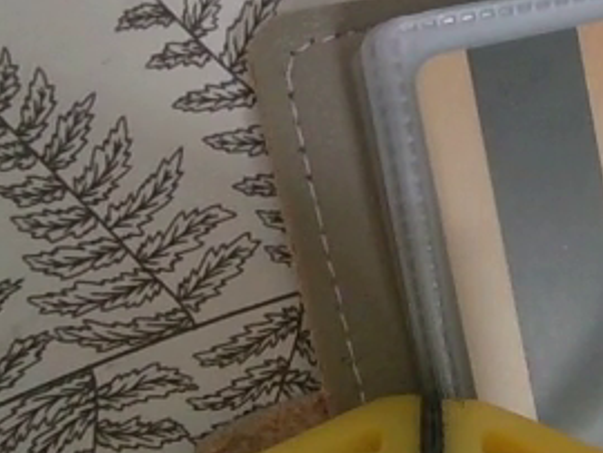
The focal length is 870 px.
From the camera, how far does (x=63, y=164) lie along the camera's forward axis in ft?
0.306

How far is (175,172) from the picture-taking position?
0.095m

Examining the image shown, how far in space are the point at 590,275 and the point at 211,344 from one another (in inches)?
1.66

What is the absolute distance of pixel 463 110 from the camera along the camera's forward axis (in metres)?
0.090

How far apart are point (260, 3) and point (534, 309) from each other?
0.147 feet

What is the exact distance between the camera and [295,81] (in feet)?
0.312

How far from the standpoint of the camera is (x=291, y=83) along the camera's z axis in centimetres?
9.5

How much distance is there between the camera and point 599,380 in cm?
9.6

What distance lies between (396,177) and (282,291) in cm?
1.8

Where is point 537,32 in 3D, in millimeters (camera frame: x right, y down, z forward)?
(25, -21, 90)

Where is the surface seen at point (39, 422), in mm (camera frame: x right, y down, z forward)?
(-27, 20, 97)

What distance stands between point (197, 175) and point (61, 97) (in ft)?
0.052

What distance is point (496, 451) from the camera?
81mm

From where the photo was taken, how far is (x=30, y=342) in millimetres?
95

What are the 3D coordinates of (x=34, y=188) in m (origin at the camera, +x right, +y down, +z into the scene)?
(-0.027, -0.004, 0.093)

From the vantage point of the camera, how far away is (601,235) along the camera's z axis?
94mm
